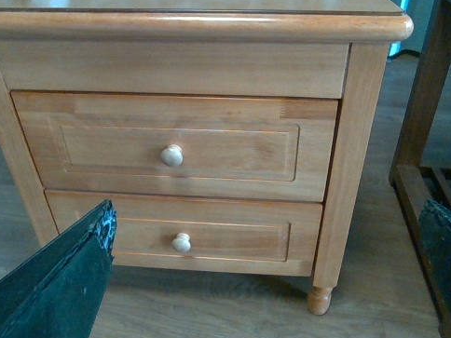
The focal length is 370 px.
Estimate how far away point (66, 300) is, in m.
0.074
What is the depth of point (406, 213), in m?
0.737
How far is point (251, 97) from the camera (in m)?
0.401
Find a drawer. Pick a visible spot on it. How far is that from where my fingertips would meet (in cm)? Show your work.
Where the fingertips would meet: at (259, 209), depth ≈ 10.0 cm
Drawer: at (93, 141), depth ≈ 44.4 cm
Ahead = object depth − fingertip depth = 44.4 − 10.0 = 34.4 cm
Right of the fingertips ≈ -17.1 cm
Down from the fingertips ≈ -0.3 cm
Total distance = √(ahead² + right² + down²) = √(34.4² + (-17.1)² + (-0.3)²) = 38.4 cm
